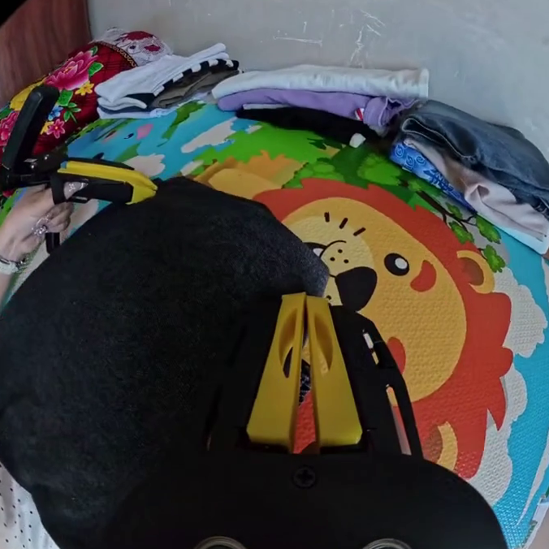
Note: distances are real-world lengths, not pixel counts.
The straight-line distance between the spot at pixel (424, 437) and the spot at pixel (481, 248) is 26.8 cm.
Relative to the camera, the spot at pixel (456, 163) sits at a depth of 25.0 cm.
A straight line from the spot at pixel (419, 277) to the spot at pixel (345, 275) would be 8.6 cm long.
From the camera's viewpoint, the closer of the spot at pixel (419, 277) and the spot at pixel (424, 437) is the spot at pixel (424, 437).
